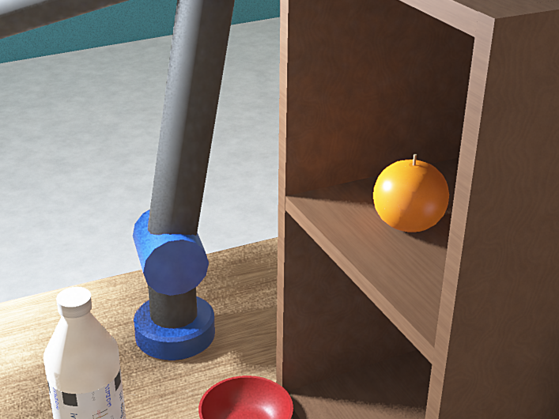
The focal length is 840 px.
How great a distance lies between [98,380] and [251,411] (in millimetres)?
215

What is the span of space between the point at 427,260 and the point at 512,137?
21.0 centimetres

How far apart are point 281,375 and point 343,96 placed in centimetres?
32.9

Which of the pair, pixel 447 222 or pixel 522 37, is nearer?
pixel 522 37

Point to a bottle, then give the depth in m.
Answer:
(84, 377), 0.771 m

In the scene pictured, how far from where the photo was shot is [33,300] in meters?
1.115

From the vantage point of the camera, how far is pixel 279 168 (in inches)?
32.04

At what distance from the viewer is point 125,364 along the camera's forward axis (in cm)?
100.5

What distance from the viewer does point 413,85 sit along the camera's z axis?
82.1 centimetres

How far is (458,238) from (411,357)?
1.527 feet

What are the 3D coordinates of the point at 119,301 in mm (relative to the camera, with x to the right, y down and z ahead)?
(-210, 121, 1113)

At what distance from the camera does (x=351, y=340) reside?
3.121ft

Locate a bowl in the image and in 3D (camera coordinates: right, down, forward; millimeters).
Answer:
[245,410], at (-38, 223, 934)

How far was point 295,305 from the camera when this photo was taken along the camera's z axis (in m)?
0.888

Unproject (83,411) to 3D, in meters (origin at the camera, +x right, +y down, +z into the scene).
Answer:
(-0.183, 0.189, 0.790)

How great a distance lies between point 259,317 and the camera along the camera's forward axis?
108.7 cm

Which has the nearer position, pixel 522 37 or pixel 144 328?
pixel 522 37

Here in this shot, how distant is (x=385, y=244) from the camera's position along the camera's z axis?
0.742 metres
